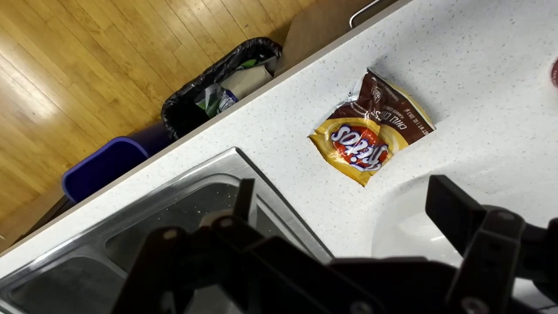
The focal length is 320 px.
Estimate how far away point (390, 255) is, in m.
0.525
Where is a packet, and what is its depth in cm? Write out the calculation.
Pixel: (378, 121)
Edges: (339, 170), (406, 93)
Size in pixels = √((406 - 339)² + (170 - 93)²) = 102 px
Actual size ≈ 12.3 cm
Depth = focal length · actual size / size in pixels = 320 · 12.3 / 102 = 38.6 cm
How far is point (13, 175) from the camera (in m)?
1.753
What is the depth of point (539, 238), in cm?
11.2
